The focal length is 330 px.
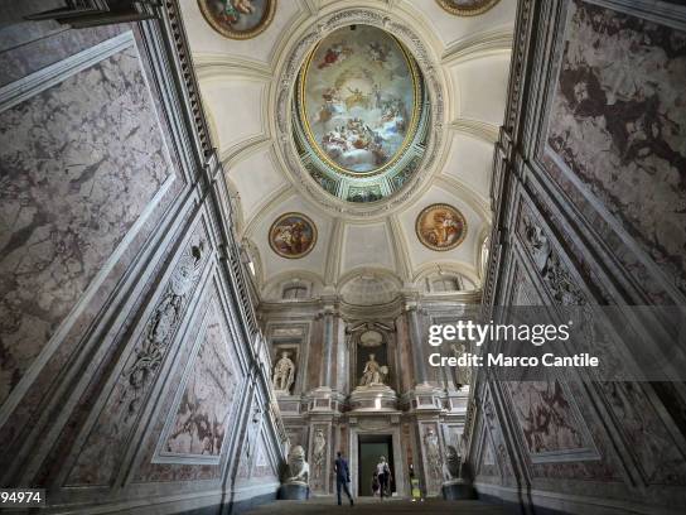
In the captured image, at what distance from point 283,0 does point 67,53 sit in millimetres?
10796

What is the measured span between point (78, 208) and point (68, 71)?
3.90 feet

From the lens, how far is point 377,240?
1699cm

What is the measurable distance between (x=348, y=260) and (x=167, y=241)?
1328cm

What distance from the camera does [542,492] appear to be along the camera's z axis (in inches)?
157

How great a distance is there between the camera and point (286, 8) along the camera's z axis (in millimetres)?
11320

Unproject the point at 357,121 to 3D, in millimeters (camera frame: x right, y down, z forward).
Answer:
(696, -6404, 15535)

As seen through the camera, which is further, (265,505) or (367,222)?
(367,222)

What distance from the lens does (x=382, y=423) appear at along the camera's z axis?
11.9m

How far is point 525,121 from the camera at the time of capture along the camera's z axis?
13.5ft

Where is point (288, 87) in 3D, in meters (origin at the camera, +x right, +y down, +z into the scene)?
(-2.14, -6.66, 12.93)

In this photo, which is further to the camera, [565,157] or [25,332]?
[565,157]

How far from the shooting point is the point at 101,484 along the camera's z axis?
9.97ft

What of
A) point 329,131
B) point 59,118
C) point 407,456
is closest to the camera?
point 59,118

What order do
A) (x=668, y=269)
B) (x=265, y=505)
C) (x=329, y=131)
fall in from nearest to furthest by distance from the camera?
(x=668, y=269) → (x=265, y=505) → (x=329, y=131)

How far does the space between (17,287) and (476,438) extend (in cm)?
729

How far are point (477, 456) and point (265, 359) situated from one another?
481 cm

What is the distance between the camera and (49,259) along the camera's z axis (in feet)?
8.83

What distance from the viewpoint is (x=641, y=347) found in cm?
250

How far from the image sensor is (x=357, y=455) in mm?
11452

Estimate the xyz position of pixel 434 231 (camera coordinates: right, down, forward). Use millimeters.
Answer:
(4557, -1287, 16339)

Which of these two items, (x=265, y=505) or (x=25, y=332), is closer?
(x=25, y=332)

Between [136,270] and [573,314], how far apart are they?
15.0ft
